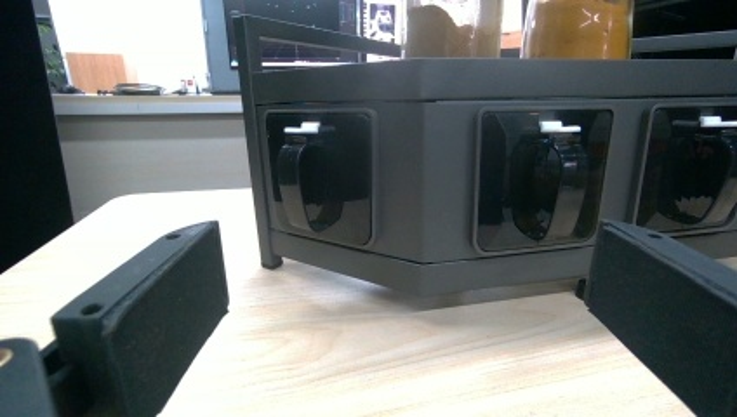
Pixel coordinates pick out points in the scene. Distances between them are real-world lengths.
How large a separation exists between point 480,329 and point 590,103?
0.132 meters

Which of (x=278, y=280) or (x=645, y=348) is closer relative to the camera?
(x=645, y=348)

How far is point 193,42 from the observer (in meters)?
3.269

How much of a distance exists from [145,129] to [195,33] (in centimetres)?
228.3

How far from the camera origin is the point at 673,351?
0.071 metres

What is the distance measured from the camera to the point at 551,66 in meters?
0.189

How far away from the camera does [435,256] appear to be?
0.199m

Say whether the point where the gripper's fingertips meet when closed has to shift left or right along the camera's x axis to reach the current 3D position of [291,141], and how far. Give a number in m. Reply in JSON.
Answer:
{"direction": "left", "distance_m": 0.051}

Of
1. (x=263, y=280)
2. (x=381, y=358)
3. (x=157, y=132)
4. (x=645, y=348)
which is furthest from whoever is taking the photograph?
(x=157, y=132)

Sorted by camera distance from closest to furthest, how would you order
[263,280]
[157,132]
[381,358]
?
[381,358] → [263,280] → [157,132]

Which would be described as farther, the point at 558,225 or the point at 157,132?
the point at 157,132

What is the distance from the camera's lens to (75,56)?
3216 mm

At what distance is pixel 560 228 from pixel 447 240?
0.186 feet

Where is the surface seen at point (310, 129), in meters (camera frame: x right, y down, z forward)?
(-0.031, -0.043, 0.203)

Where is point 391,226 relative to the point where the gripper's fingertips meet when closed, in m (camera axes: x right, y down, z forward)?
(0.003, 0.002, 0.090)

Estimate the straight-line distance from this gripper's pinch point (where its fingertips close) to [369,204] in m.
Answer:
0.092

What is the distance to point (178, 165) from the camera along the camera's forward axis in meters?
1.503

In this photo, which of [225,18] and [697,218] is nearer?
[697,218]

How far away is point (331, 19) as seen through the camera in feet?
5.947

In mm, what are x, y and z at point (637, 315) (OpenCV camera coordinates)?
(57, 22, 79)

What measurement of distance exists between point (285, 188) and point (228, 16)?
72.75 inches

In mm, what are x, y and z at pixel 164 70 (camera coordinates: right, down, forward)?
(-1808, -1235, 3326)

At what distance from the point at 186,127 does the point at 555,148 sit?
1.546 m

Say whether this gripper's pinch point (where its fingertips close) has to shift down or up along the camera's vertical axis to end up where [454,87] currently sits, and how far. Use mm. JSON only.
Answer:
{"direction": "up", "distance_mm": 65}

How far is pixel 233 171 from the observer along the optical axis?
1.568 m

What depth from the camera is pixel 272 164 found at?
232 mm

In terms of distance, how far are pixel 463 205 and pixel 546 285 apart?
10.5cm
